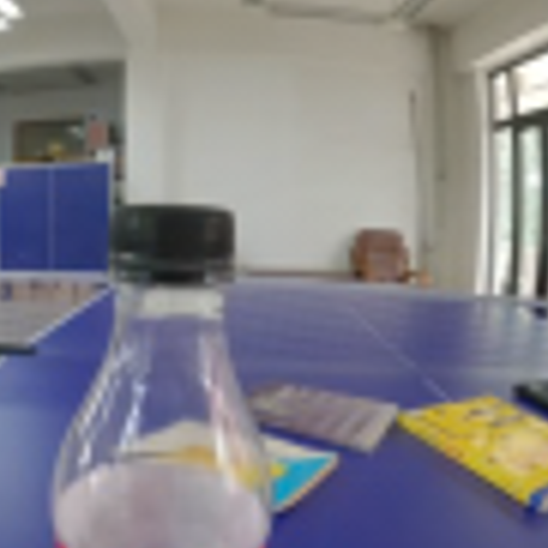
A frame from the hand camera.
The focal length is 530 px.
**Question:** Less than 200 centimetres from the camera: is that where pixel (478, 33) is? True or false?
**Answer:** False

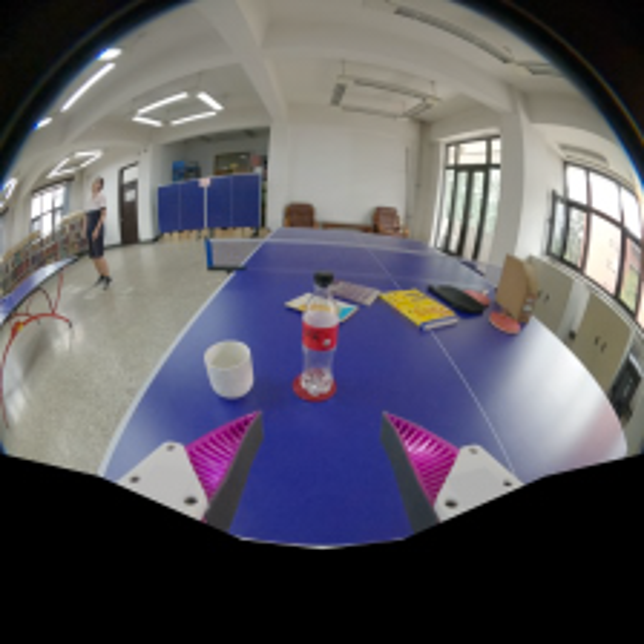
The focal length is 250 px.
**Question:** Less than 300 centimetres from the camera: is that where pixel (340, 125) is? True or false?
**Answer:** False

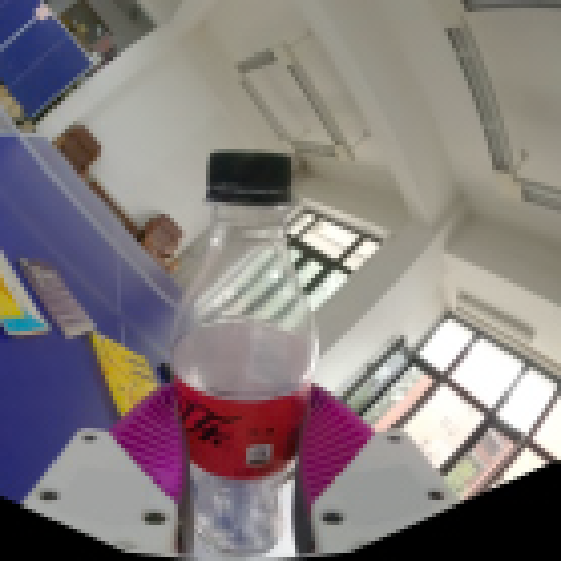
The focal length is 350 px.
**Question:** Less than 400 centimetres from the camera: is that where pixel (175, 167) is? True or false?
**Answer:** False

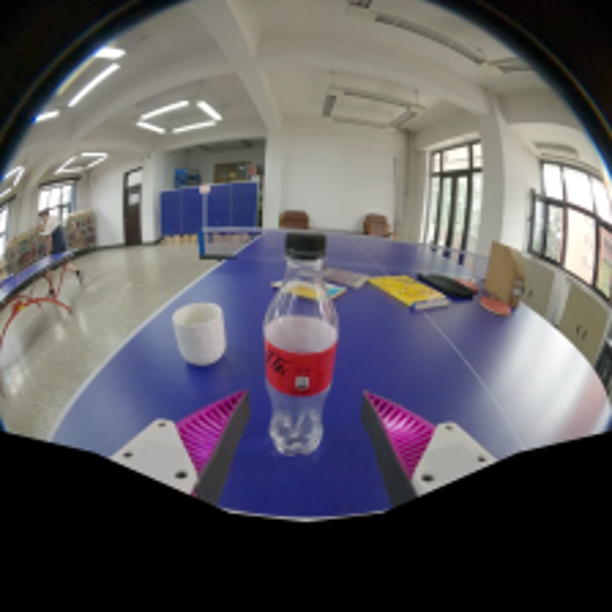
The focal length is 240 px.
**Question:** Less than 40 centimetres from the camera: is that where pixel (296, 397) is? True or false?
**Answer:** True

